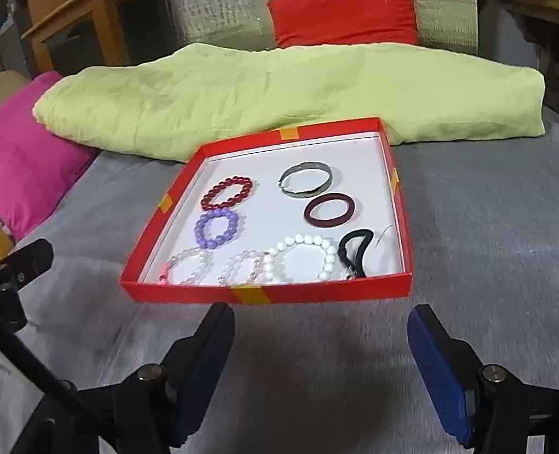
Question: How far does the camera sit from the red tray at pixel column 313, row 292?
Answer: About 24.9 centimeters.

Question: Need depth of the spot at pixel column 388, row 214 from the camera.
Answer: About 31.1 centimeters.

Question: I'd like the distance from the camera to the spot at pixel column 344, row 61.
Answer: About 47.2 centimeters.

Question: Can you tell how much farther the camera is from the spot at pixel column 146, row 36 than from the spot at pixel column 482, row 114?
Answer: About 54.9 centimeters.

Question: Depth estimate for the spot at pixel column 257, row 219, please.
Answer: About 35.0 centimeters.

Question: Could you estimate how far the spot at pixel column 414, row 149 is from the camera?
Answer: About 40.2 centimeters.

